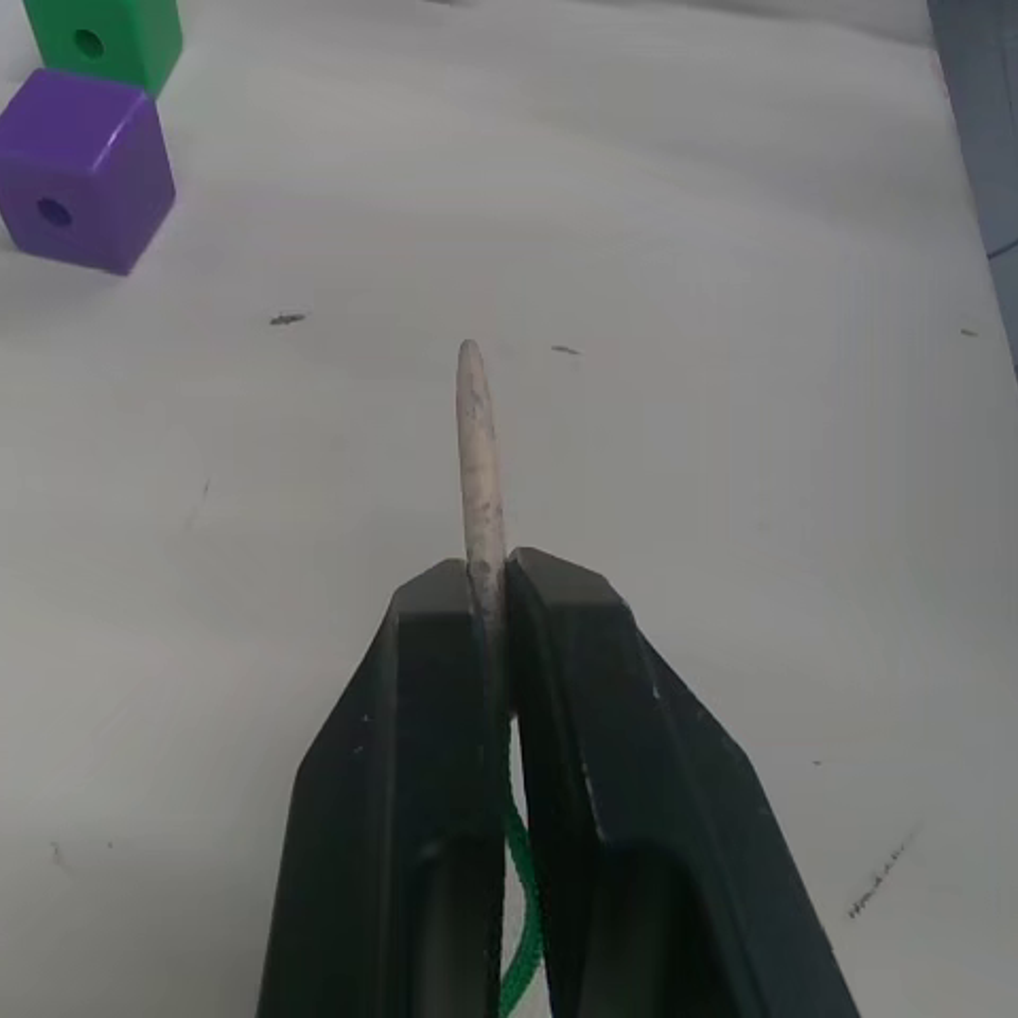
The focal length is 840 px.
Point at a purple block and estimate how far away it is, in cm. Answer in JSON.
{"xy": [75, 172], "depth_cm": 16.3}
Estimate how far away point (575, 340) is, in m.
0.184
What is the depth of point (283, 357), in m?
0.177
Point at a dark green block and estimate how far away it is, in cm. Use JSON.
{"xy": [100, 32], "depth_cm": 20.1}
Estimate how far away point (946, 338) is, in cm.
19.3
